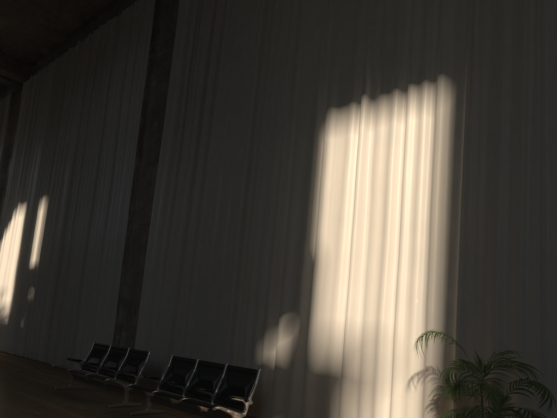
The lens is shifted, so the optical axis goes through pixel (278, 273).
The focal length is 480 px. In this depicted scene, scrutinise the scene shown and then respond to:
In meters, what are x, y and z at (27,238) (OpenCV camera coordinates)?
(-7.00, -0.98, 13.34)

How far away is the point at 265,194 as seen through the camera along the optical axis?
7.33 metres

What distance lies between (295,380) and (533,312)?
9.96 feet

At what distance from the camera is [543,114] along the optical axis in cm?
480

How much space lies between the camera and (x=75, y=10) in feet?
42.1

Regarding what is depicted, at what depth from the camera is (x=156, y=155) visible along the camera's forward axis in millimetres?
9869

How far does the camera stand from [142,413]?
6.64 meters

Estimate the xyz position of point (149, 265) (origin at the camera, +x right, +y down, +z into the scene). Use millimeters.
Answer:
(-2458, -159, 9135)

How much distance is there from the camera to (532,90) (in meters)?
4.91

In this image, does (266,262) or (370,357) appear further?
(266,262)

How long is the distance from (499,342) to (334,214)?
263 centimetres

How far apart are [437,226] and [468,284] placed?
2.40ft

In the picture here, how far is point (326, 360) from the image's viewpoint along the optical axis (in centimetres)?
608

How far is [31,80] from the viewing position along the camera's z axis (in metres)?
15.2

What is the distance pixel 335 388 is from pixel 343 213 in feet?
7.35

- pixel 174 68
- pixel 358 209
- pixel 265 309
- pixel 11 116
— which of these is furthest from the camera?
pixel 11 116

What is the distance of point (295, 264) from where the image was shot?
6.69 meters

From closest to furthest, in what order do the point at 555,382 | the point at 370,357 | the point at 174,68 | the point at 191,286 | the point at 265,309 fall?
the point at 555,382 → the point at 370,357 → the point at 265,309 → the point at 191,286 → the point at 174,68

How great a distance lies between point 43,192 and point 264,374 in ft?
31.7

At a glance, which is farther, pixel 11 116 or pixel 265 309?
pixel 11 116

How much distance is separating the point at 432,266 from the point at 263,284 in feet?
8.53

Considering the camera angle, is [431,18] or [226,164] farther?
[226,164]

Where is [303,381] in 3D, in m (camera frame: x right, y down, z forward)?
(0.33, 1.44, 6.36)
